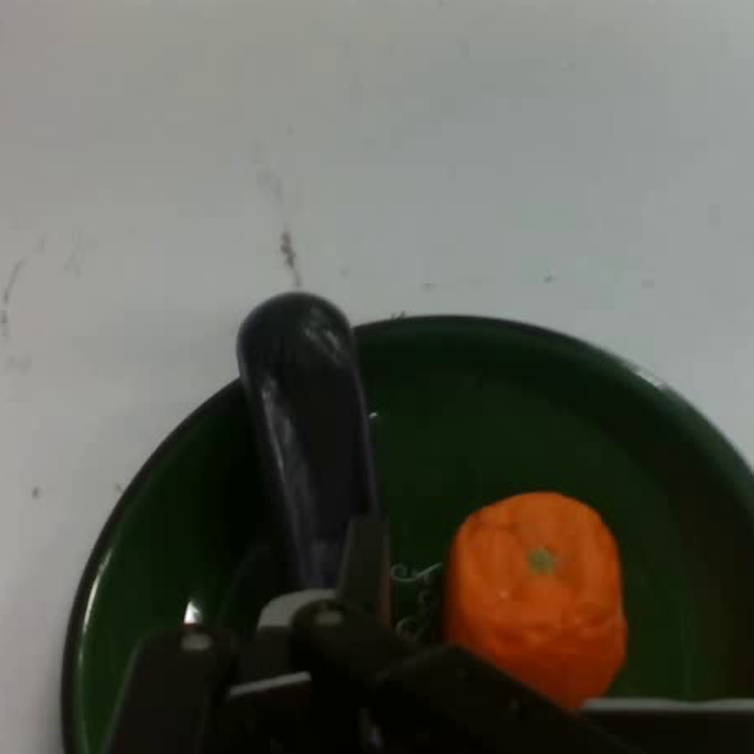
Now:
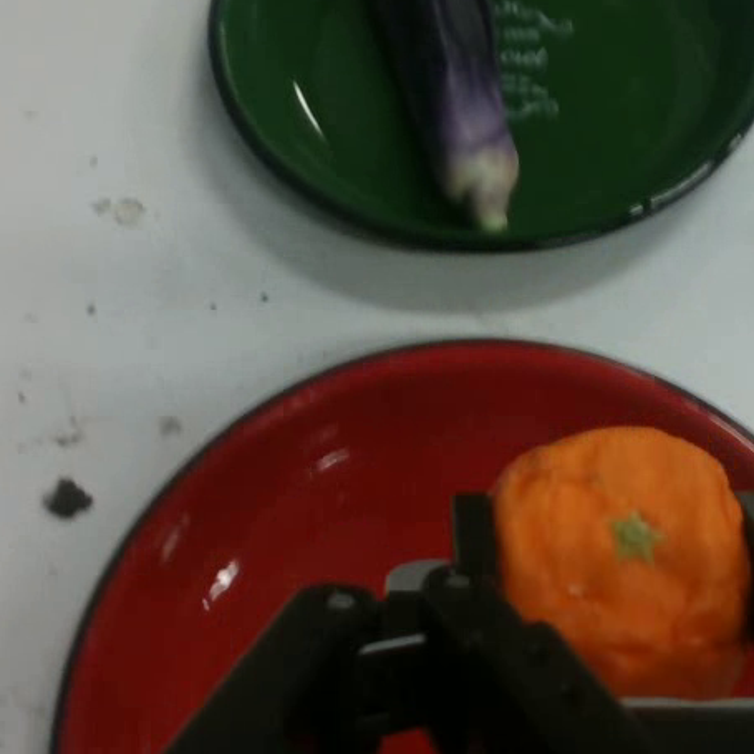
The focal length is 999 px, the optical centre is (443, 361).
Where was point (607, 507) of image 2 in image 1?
moved
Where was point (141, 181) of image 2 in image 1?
out of view
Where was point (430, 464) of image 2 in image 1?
out of view
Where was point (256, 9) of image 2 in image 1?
[140, 598]
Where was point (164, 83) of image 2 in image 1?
[26, 673]
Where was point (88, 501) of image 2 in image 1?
out of view
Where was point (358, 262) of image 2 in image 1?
out of view
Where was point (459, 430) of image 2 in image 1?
out of view
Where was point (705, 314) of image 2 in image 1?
out of view
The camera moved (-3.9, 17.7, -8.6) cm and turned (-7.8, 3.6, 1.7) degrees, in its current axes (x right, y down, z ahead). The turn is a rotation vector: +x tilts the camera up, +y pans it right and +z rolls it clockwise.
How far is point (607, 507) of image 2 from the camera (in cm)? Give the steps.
Match in image 1: it moved, so can't triangulate
Estimated depth ≈ 16.2 cm
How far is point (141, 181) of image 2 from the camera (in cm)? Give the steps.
Match in image 1: out of view, so can't triangulate
Estimated depth ≈ 39.8 cm
